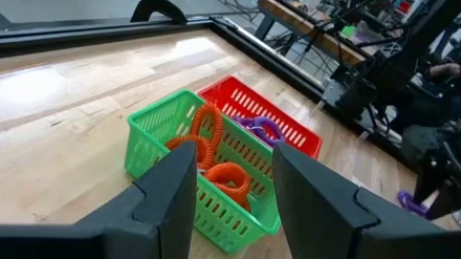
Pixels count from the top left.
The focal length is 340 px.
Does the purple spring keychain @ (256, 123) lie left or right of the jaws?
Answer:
right
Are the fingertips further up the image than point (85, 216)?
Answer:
yes
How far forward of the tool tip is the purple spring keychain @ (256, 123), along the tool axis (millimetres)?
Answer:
282 millimetres
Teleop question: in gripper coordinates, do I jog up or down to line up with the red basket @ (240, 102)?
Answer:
down
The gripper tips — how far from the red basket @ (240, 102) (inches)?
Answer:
14.0 inches
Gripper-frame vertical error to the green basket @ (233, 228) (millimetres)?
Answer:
132 millimetres down
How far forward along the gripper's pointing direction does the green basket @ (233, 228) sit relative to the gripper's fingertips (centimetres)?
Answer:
12.3 centimetres
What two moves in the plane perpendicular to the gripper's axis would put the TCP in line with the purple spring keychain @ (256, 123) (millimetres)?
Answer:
43 millimetres to the right; 111 millimetres down
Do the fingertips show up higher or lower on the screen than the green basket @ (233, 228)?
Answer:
higher
